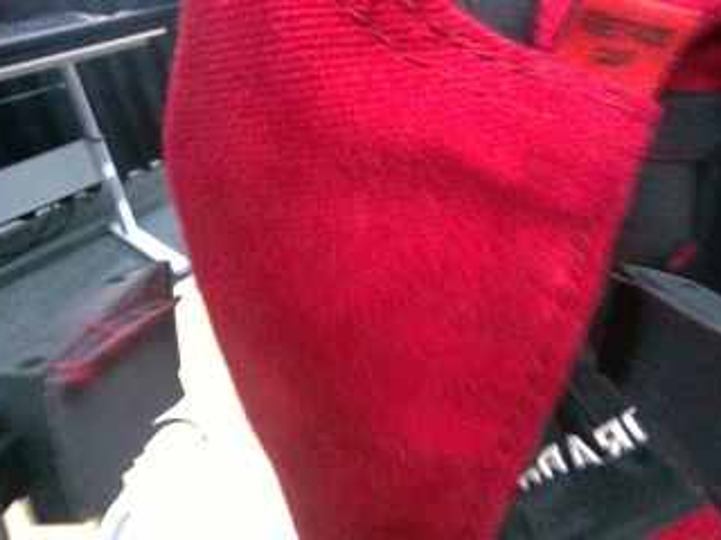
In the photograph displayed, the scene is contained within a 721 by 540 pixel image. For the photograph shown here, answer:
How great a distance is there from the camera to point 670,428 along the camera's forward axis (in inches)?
3.57

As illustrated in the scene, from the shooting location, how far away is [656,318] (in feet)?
0.306

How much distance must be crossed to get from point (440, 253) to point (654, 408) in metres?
0.062

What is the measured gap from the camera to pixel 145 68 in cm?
209.1

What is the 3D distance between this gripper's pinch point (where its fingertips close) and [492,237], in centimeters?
5.4

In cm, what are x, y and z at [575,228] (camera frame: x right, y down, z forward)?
(2.7, -0.5, 6.2)

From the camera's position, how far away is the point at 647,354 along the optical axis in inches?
3.77

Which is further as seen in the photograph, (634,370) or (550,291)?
(634,370)

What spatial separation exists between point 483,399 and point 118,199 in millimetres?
1851

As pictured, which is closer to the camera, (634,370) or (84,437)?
(84,437)

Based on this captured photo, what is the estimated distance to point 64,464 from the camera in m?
0.067

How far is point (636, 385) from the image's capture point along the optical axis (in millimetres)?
99

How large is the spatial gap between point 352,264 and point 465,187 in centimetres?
1.7

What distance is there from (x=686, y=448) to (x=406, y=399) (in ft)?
0.177

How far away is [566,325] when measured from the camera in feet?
0.215

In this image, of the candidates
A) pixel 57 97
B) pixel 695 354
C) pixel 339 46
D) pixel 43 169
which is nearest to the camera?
pixel 339 46

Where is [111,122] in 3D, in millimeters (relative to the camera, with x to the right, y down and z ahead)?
(-1078, -639, 2074)

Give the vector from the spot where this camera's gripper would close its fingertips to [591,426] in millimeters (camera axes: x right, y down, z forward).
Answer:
(66, 41, 41)

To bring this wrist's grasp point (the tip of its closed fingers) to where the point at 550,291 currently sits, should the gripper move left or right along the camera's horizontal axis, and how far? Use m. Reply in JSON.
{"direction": "right", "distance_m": 0.019}

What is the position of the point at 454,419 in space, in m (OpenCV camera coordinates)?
(0.014, 0.022, 0.073)

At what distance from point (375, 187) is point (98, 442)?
57mm

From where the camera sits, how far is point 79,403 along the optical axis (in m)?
0.069

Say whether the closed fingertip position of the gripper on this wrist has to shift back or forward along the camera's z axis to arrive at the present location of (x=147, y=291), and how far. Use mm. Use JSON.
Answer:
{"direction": "back", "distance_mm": 21}

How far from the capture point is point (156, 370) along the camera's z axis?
9.0 centimetres

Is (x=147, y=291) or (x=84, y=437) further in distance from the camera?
(x=147, y=291)

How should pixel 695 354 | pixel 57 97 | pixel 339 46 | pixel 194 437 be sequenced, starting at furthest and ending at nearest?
pixel 57 97 > pixel 194 437 > pixel 695 354 > pixel 339 46
